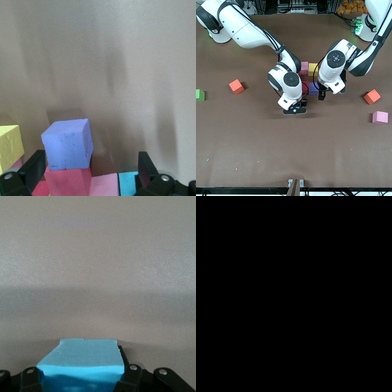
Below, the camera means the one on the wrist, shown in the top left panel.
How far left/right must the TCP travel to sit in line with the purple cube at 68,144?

Left by 3.8 cm

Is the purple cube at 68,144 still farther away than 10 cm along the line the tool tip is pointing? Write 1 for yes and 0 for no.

0

